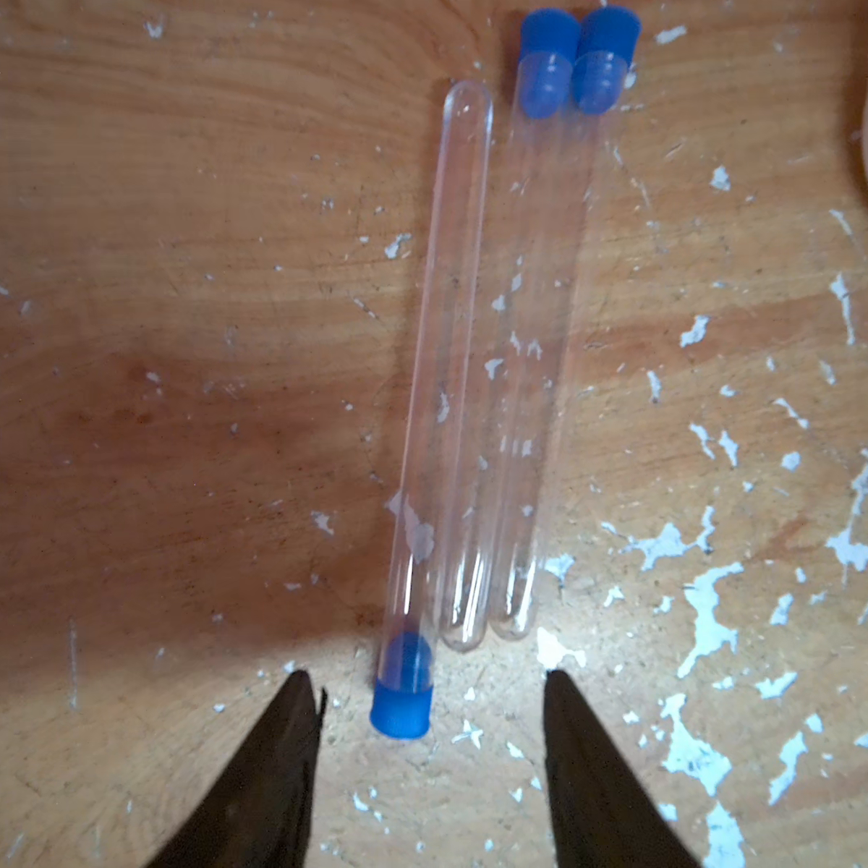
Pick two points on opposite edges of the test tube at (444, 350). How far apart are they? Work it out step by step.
Physical size ≈ 16.8 cm
Edges: (404, 738), (473, 81)
Apparent size = √((473 − 404)² + (738 − 81)²) = 661 px
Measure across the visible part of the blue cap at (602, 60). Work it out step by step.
Physical size ≈ 1.4 cm
Edges: (578, 54), (629, 67)
Apparent size = √((629 − 578)² + (67 − 54)²) = 53 px
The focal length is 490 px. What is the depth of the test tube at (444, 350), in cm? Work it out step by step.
Depth = focal length × physical size ÷ apparent size = 490 × 16.8 ÷ 661 = 12.5 cm
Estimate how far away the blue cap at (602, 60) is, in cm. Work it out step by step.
Depth = focal length × physical size ÷ apparent size = 490 × 1.4 ÷ 53 = 12.9 cm
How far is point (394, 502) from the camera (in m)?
0.14
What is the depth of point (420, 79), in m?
0.14
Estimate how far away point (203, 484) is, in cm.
13.0
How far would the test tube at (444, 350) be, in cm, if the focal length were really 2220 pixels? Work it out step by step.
Depth = focal length × physical size ÷ apparent size = 2220 × 16.8 ÷ 661 = 56.4 cm
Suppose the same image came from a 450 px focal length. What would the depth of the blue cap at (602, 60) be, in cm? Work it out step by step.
Depth = focal length × physical size ÷ apparent size = 450 × 1.4 ÷ 53 = 11.9 cm
